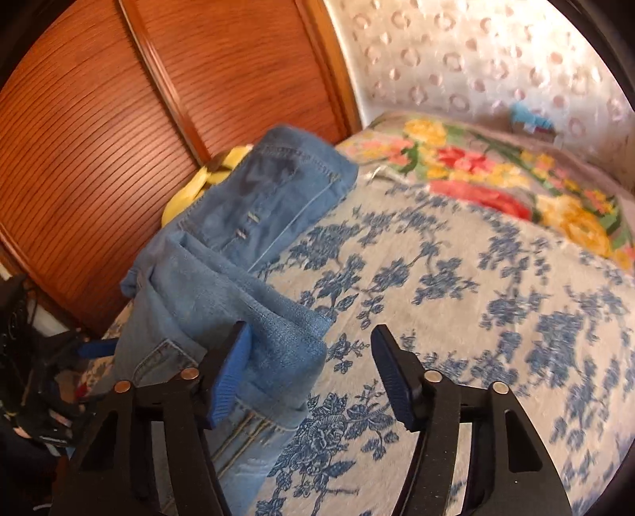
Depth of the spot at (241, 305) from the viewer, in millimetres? about 125 millimetres
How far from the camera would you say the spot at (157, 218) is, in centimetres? about 67.9 centimetres
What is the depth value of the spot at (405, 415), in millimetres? about 66 millimetres
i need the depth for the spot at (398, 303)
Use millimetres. about 172 millimetres
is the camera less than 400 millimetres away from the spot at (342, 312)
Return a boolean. true
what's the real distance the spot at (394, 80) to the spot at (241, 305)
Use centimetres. about 205.7 centimetres
